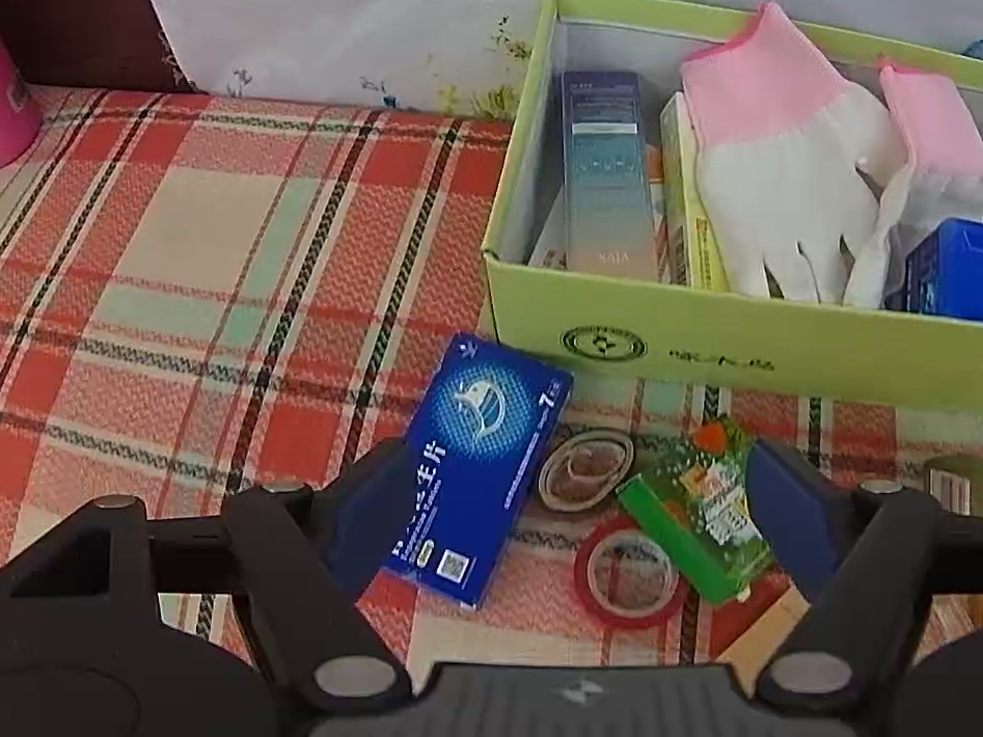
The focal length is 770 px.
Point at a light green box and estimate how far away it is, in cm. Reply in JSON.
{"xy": [799, 360], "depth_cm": 31.2}
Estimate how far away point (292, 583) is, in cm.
7.4
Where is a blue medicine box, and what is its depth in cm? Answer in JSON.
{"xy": [479, 484], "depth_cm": 30.2}
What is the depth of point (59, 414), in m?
0.319
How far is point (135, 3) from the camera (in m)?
0.385
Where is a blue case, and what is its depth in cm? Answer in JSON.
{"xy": [976, 276], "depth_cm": 29.7}
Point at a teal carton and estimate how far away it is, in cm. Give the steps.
Position in the image: (608, 174)
Edge pixels: (562, 178), (647, 174)
Size in the image = sqrt((647 - 562)^2 + (178 - 174)^2) = 85 px
Real size: about 4.0 cm
Depth = focal length * real size / size in the image = 770 * 4.0 / 85 = 36.2 cm
